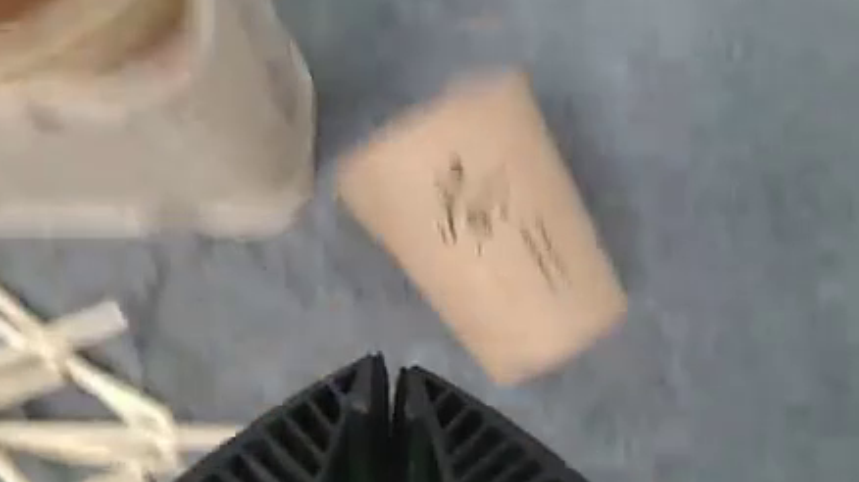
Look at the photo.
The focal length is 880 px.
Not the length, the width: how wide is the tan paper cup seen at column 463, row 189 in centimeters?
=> 6.0
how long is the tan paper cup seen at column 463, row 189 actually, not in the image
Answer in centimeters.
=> 8.9
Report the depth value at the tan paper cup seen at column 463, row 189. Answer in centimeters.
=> 26.7
